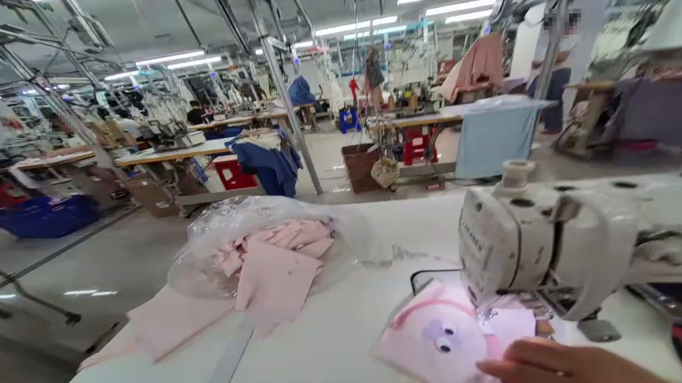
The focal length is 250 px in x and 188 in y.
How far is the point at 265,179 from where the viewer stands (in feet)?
6.198

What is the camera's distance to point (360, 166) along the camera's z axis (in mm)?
1964

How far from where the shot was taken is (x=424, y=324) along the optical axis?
0.268 meters

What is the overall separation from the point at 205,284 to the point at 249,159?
148.2cm

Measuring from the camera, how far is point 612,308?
25.4cm

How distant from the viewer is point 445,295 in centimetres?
29.3

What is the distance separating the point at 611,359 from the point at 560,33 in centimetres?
217.7

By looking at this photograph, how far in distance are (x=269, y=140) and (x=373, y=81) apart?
83.6 centimetres

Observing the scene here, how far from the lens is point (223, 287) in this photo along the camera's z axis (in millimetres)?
368

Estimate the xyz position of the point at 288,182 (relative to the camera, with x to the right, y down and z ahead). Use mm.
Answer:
(-379, -82, 1824)

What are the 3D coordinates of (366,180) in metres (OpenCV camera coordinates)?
(0.212, -0.114, 1.978)

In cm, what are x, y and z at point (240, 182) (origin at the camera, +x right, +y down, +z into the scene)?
(-108.3, -12.1, 271.4)

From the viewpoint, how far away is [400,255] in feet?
1.260

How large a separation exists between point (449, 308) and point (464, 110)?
176.7 cm

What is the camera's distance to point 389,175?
1733mm

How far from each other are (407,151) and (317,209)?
193.8cm

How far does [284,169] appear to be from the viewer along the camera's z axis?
175.5cm
